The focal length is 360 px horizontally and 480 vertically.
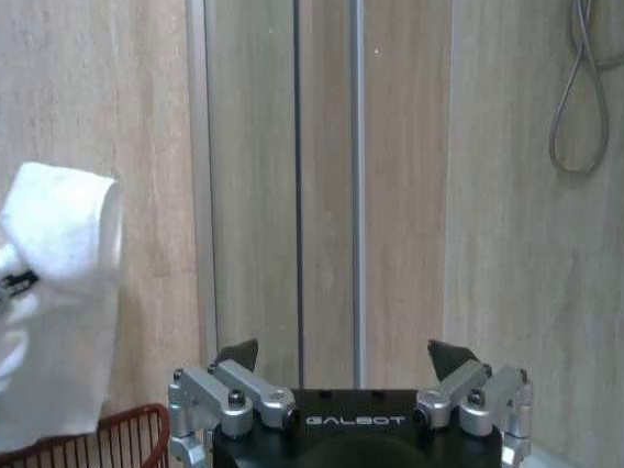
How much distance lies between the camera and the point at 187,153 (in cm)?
77.3

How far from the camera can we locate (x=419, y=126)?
113.5cm

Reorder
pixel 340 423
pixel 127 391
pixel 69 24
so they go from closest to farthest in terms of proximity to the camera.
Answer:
pixel 340 423, pixel 69 24, pixel 127 391

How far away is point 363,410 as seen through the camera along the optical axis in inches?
5.65

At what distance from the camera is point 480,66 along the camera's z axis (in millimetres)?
1100

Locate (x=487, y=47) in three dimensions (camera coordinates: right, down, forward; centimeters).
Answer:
(54.3, -43.2, 108.0)

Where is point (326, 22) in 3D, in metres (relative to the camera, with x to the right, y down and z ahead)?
(0.041, -0.411, 0.924)

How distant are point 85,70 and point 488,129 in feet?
3.46

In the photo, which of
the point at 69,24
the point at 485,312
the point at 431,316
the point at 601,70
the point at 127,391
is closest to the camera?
the point at 69,24

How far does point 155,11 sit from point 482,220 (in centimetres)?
99.4

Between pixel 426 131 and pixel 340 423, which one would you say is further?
pixel 426 131

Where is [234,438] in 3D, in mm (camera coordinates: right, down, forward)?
(-28, 56, 133)

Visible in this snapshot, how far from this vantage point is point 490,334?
3.696 feet

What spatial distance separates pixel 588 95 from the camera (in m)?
0.87

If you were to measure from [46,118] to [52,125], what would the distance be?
1.2 centimetres

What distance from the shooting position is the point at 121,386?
747 millimetres

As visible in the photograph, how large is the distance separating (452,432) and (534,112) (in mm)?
1063

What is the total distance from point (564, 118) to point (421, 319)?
613mm

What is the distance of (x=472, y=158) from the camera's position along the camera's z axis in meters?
1.14

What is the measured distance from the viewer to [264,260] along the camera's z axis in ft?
2.89

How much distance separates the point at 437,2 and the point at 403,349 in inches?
33.60

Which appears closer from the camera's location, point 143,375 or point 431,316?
point 143,375

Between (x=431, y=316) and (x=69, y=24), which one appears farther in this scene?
(x=431, y=316)
